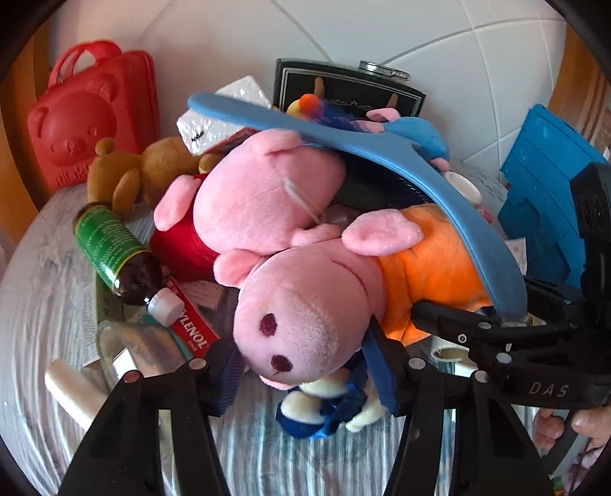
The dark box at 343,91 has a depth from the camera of 0.311 meters.
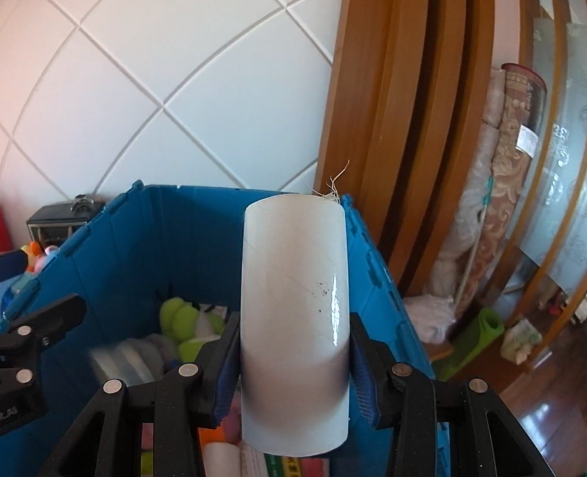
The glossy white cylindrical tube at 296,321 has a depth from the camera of 0.089 meters.
